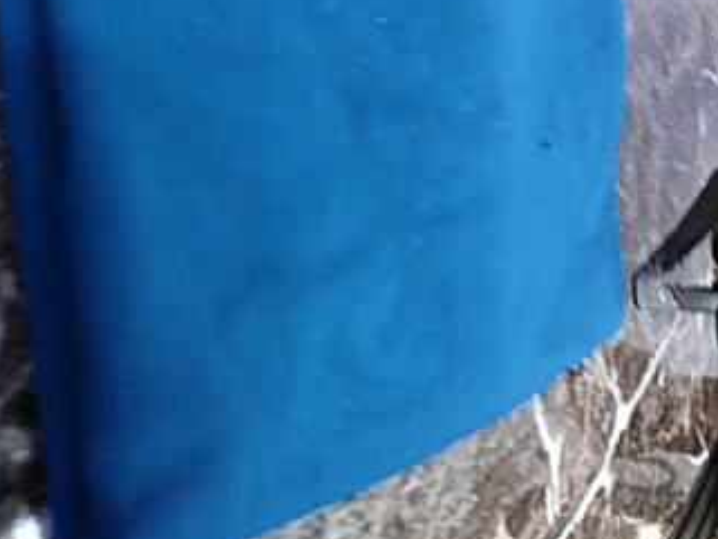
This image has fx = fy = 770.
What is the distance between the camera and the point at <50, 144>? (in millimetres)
108
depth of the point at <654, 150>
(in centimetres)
34.1
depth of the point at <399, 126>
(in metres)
0.160
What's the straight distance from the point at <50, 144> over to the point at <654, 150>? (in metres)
0.300
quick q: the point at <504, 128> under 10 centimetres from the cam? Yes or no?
No.
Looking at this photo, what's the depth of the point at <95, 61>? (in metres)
0.111
